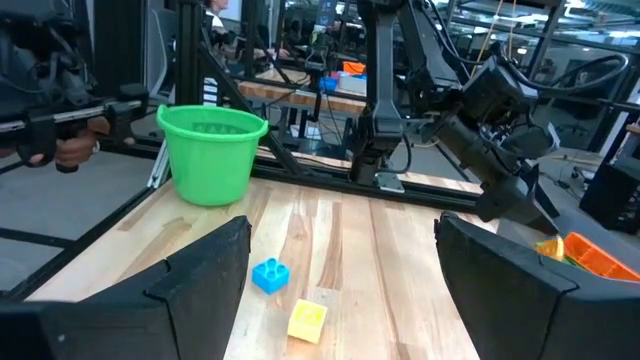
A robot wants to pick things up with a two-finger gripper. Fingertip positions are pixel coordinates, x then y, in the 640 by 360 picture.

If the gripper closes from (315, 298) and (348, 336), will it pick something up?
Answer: No

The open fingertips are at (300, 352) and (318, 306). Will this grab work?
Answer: Yes

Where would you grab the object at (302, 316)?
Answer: [[282, 318], [331, 333]]

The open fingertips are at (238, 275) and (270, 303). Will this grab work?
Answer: No

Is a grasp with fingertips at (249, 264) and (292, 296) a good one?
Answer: Yes

